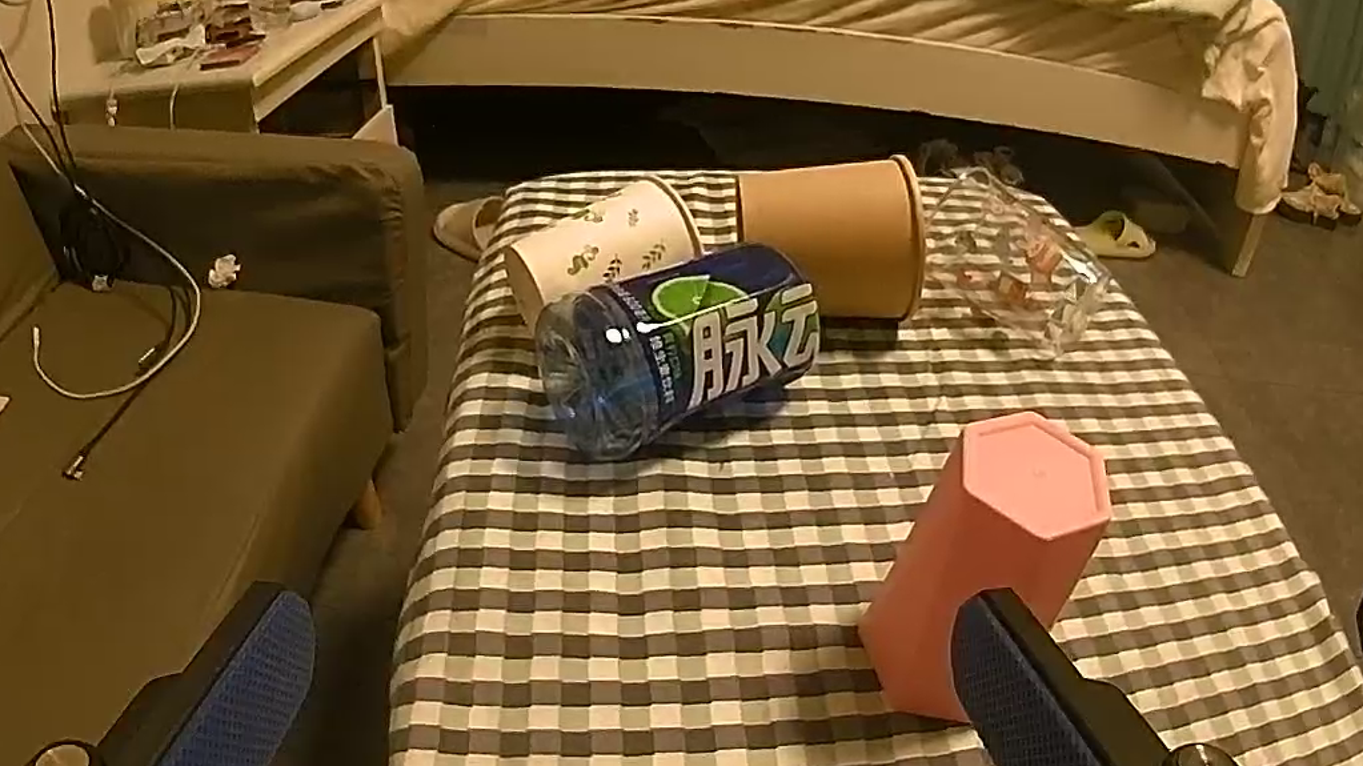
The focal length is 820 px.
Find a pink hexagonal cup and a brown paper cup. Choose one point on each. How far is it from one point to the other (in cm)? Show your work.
Pink hexagonal cup: pixel (1019, 508), depth ≈ 20.6 cm
Brown paper cup: pixel (849, 225), depth ≈ 38.1 cm
Offset in the image plane ≈ 10.6 cm
Depth offset = 38.1 − 20.6 = 17.5 cm
Straight-line distance = √(offset in the image plane² + depth offset²) = √(10.6² + 17.5²) = 20.5 cm
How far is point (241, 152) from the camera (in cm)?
78.4
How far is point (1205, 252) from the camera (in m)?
1.534
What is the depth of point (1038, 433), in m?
0.230
